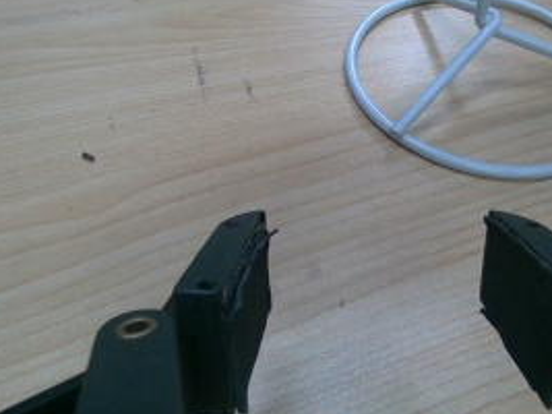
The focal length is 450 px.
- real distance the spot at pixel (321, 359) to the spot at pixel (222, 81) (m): 0.143
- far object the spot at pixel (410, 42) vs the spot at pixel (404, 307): spot at pixel (410, 42)
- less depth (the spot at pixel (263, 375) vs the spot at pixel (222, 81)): spot at pixel (263, 375)
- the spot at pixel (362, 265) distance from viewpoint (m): 0.163
